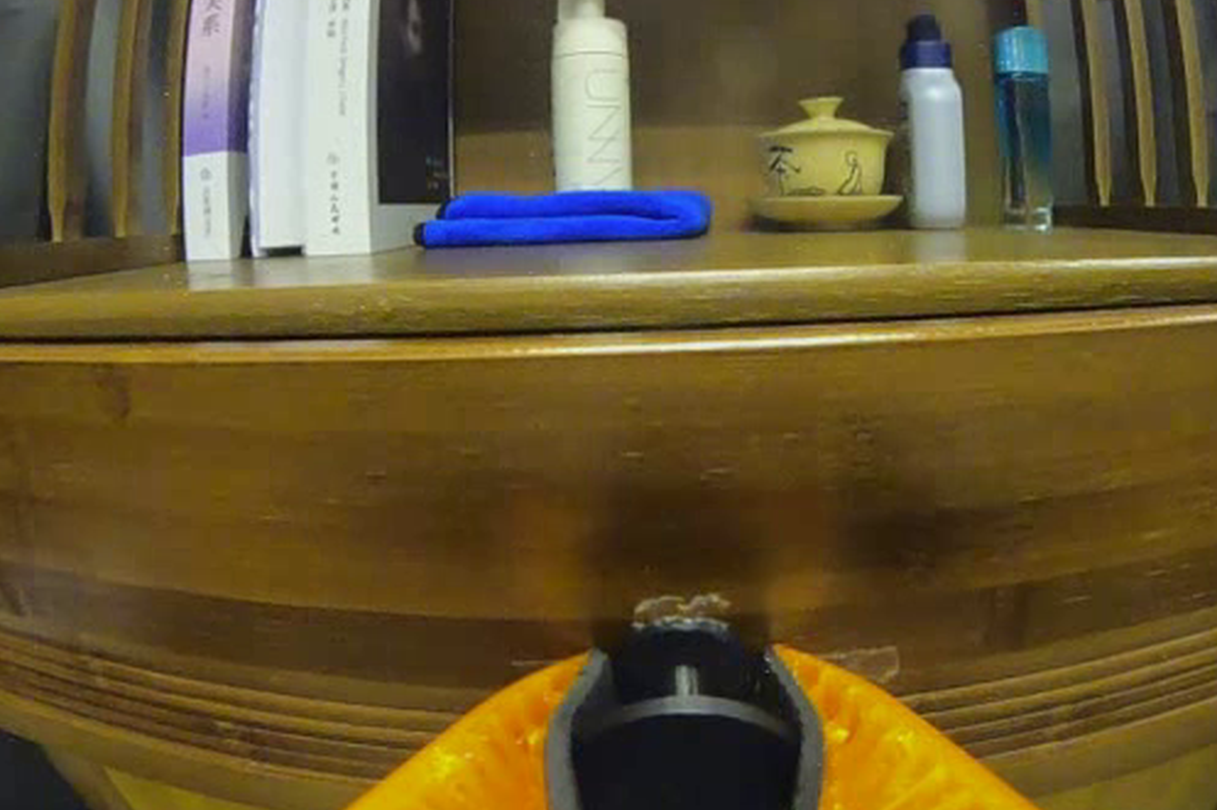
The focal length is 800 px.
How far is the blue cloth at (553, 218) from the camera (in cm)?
40.1
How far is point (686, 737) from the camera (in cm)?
11.3
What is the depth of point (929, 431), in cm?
15.0
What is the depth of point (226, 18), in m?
0.349
